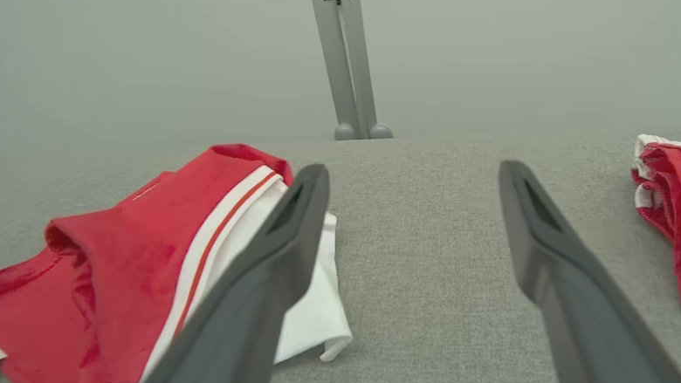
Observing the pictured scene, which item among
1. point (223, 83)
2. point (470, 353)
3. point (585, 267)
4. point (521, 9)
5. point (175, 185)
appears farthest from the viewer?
point (223, 83)

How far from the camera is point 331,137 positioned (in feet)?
2.731

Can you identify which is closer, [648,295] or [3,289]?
[648,295]

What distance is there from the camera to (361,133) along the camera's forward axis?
2.635 feet

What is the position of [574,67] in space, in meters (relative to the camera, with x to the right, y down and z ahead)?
(0.375, -0.197, 0.631)

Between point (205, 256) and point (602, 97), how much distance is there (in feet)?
2.176

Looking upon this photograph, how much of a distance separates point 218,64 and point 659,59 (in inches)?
29.27

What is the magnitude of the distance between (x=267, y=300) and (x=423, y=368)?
0.636ft

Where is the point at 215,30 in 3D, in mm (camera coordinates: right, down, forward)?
(-216, -281, 754)

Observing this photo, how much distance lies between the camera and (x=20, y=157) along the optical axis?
618mm

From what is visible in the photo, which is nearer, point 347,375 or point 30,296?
point 347,375

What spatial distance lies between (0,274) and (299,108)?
532 millimetres

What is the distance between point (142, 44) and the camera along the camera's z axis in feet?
2.634

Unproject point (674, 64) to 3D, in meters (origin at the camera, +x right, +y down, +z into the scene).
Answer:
(0.524, -0.195, 0.590)

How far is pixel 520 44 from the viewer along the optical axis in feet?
2.072

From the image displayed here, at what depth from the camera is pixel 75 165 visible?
1.819 ft

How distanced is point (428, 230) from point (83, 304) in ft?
0.785

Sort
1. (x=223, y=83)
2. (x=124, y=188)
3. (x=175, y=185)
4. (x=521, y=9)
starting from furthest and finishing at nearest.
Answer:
1. (x=223, y=83)
2. (x=521, y=9)
3. (x=124, y=188)
4. (x=175, y=185)

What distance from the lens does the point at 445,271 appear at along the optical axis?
11.60 inches

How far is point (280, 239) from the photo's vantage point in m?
0.088

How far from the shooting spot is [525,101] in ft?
2.250

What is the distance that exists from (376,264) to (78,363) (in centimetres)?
19.1

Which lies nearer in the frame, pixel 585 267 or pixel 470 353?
pixel 585 267
